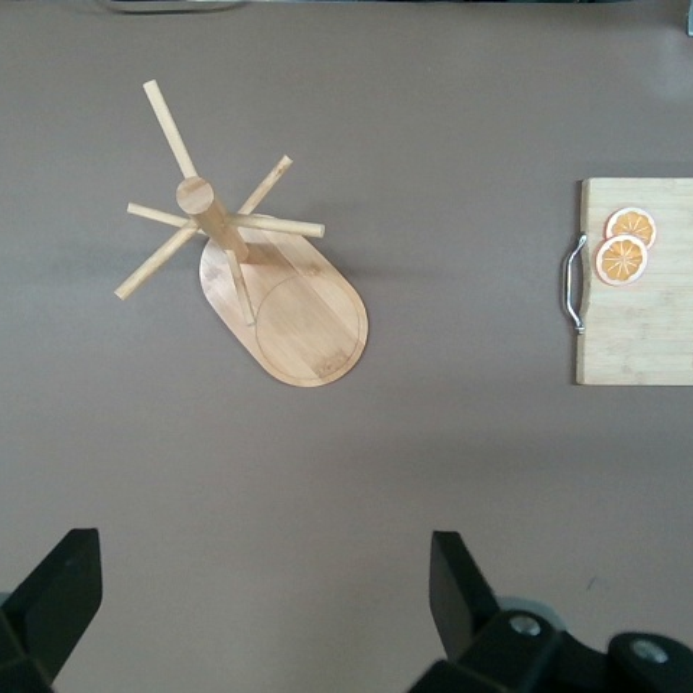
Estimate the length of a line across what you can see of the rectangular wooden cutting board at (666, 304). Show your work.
Actual size ≈ 23.6 cm
Edge pixels: (666, 384), (668, 179)
Apparent size = √((668 - 666)² + (384 - 179)²) = 205 px
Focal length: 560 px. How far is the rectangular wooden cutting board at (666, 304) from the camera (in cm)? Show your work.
Distance from the camera = focal length × actual size / apparent size = 560 × 23.6 / 205 = 64.5 cm
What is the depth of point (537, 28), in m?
0.639
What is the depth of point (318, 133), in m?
0.642
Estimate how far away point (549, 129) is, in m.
0.645
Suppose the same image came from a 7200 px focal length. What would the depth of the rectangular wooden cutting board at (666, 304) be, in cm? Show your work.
Distance from the camera = focal length × actual size / apparent size = 7200 × 23.6 / 205 = 828.9 cm
